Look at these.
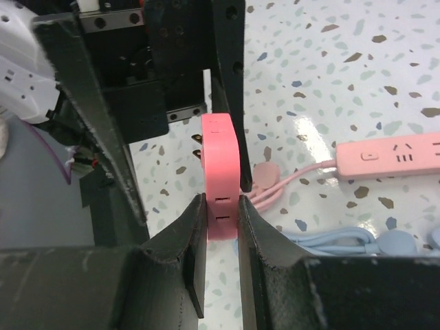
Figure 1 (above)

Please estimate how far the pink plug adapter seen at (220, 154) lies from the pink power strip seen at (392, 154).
Roughly 280 mm.
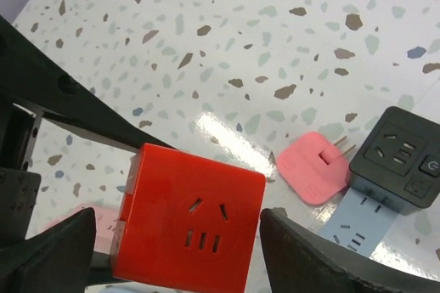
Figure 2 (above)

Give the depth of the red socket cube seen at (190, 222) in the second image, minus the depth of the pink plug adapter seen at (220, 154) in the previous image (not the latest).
20 mm.
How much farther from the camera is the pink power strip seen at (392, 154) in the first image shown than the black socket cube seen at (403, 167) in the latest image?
81 mm.
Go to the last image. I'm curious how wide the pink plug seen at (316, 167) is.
Roughly 58 mm.
